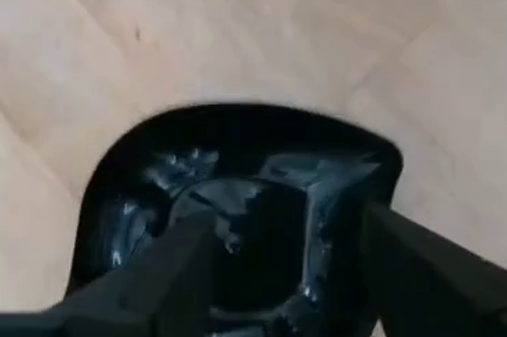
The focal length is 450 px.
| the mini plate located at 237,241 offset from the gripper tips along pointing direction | 27 mm. |
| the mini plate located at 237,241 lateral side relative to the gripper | Left. |
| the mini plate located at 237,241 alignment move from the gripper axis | 12 mm to the left / 23 mm down. |
